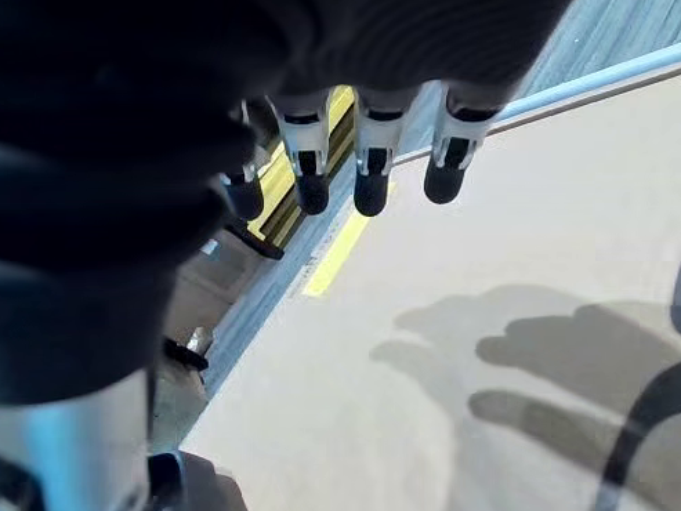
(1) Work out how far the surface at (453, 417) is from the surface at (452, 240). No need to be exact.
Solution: 13 centimetres
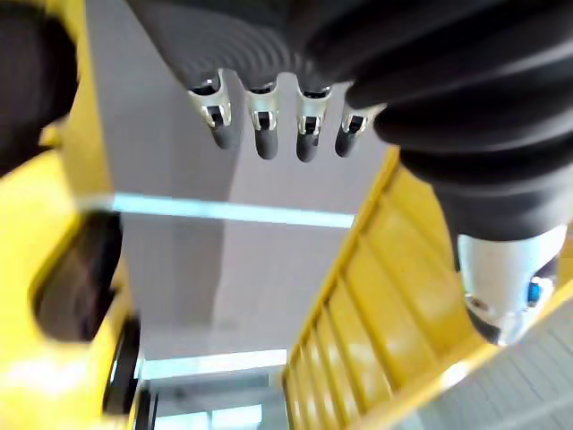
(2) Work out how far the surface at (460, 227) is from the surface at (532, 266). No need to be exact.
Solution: 2 centimetres
